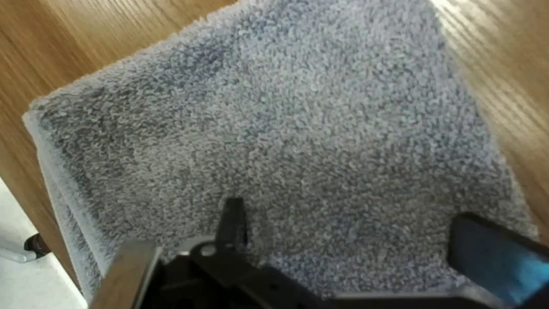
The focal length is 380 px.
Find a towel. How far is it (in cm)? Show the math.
Location: (295, 107)
Edges: (76, 273), (465, 86)
Span in pixels = √((465 - 76)² + (273 - 86)²) = 432 px
Real span ≈ 20.3 cm
Distance = focal length · real span / span in pixels = 380 · 20.3 / 432 = 17.9 cm
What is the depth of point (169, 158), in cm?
17.8
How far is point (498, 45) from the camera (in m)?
0.15
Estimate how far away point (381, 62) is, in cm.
16.4
